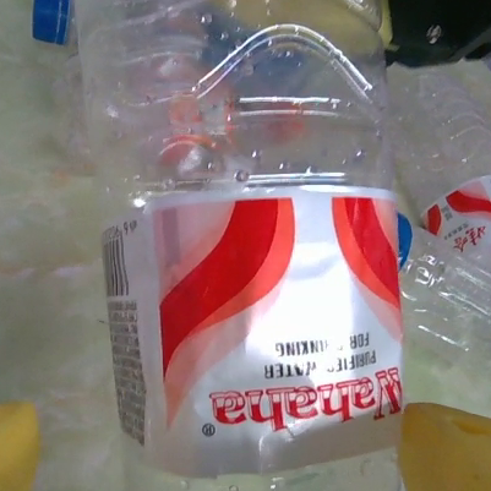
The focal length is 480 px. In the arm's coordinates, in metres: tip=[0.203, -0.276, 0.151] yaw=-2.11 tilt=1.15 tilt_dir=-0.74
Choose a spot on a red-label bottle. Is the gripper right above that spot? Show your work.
Red-label bottle: pixel (249, 322)
Where the gripper would land: (217, 397)
Error right in the image ≈ -0.006 m, ignoring height (the point only appears right of the landing spot because of the viewpoint)
Error up in the image ≈ 0.004 m
Image right, in the arm's axes = (cos(yaw), sin(yaw)) = (cos(-2.11), sin(-2.11)) = (-0.513, -0.858)
Image up, in the arm's axes = (-sin(yaw), cos(yaw)) = (0.858, -0.513)
Move = error right · image right + error up · image up = -0.006 · (-0.513, -0.858) + 0.004 · (0.858, -0.513) = (0.007, 0.003) m
New position = tip + move = (0.203, -0.276) + (0.007, 0.003) = (0.210, -0.273) m
Distance to move = √(0.007² + 0.003²) = 0.008 m
Lined up (within 0.02 m)? 0.008 < 0.02, so yes
